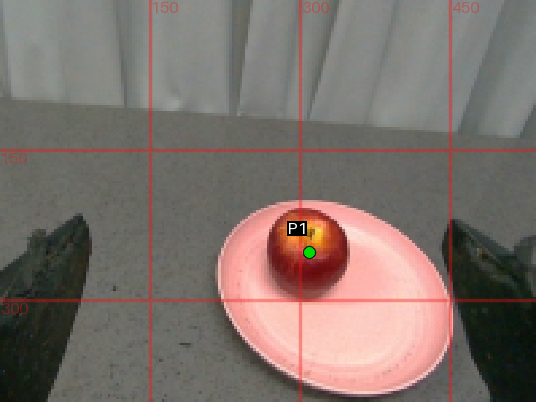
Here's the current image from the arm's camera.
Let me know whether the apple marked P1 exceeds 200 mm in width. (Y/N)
N
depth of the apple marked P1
387 mm
